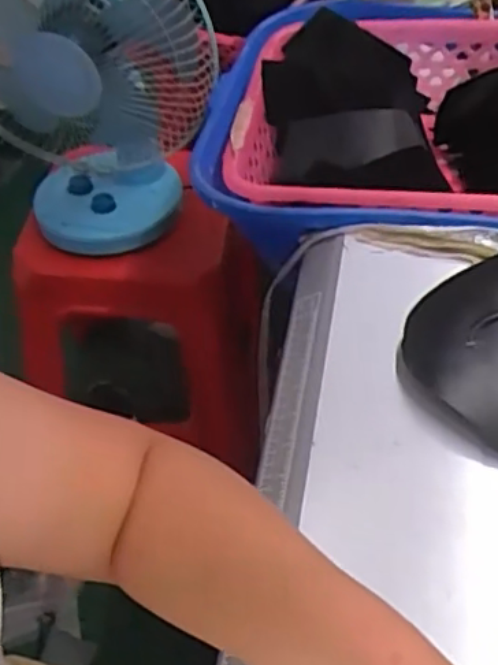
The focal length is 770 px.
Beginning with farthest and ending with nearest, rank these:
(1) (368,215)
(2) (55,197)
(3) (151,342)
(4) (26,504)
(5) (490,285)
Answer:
(3) (151,342), (2) (55,197), (1) (368,215), (5) (490,285), (4) (26,504)

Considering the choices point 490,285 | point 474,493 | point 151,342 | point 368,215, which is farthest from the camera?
point 151,342

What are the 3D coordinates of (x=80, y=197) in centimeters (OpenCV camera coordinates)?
(-23.3, -18.6, 106.3)

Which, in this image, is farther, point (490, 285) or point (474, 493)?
point (490, 285)

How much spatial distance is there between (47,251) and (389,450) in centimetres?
67.8

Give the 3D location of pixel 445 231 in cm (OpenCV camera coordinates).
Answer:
(17.0, -8.7, 66.2)

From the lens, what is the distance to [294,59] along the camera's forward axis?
0.834 meters

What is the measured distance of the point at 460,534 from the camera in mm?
497

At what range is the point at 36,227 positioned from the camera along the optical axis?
1.067 meters

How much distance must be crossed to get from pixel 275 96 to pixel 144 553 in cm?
56.4

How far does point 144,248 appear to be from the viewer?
3.541 feet

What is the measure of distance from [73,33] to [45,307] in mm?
430

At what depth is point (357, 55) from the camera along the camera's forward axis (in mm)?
838

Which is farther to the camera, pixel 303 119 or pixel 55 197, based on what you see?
pixel 55 197

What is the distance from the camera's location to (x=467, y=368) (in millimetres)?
547

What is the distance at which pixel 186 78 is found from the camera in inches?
33.42

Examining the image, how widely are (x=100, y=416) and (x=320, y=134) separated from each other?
1.632 feet

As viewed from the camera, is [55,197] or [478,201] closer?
[478,201]

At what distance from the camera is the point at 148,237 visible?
1.082 metres

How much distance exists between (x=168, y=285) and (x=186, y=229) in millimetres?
100

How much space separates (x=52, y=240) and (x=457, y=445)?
27.45 inches

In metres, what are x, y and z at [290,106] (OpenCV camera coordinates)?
(0.043, -0.235, 0.792)

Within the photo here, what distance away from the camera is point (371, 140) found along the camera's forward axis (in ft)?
2.604
